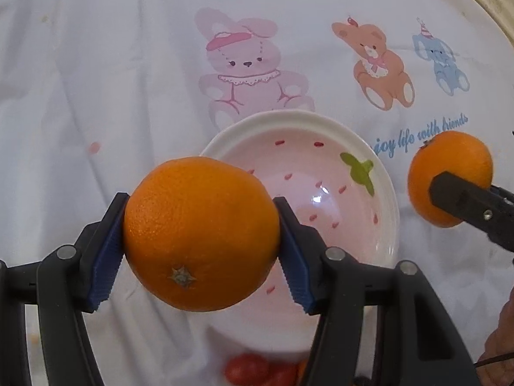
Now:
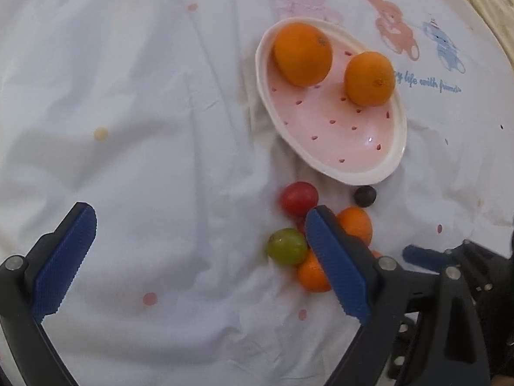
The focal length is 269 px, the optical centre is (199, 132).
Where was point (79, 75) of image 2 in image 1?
out of view
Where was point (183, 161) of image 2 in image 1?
[113, 354]
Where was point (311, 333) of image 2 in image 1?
out of view
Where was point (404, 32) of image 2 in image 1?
[392, 68]
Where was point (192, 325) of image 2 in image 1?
out of view
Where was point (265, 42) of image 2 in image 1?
hidden
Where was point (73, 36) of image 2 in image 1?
out of view
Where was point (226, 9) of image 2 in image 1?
[138, 136]
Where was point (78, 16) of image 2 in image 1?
out of view
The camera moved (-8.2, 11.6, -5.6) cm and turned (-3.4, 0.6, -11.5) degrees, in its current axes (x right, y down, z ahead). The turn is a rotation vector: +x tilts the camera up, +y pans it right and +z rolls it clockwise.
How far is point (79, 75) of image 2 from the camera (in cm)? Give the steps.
In image 1: out of view, so can't triangulate
Estimated depth ≈ 20.5 cm
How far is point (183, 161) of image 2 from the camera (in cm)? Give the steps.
In image 1: (113, 354)
Lens distortion: too large to triangulate
Estimated depth ≈ 20.1 cm
